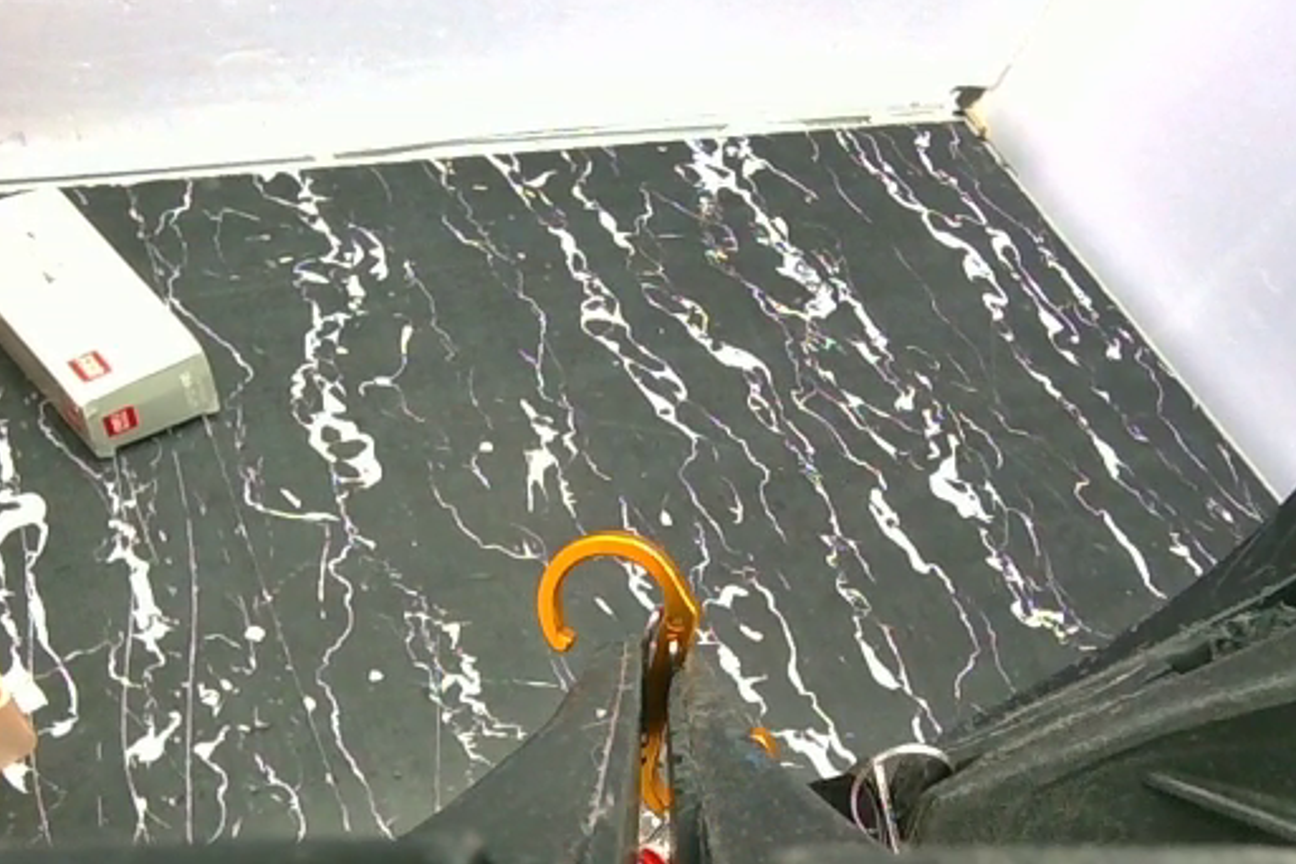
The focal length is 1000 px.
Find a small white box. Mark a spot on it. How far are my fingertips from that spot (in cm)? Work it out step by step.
Where the fingertips would meet: pixel (654, 678), depth: about 14.9 cm
Small white box: pixel (87, 329), depth: about 39.0 cm
Forward = object depth - fingertip depth = 39.0 - 14.9 = 24.1 cm
Right of the fingertips: about -22.8 cm
Down from the fingertips: about -10.7 cm
Straight-line distance = sqrt(forward^2 + right^2 + down^2) = sqrt(24.1^2 + (-22.8)^2 + (-10.7)^2) = 34.9 cm
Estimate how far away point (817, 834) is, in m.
0.080
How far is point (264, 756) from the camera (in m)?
0.360
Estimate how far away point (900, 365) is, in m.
0.583
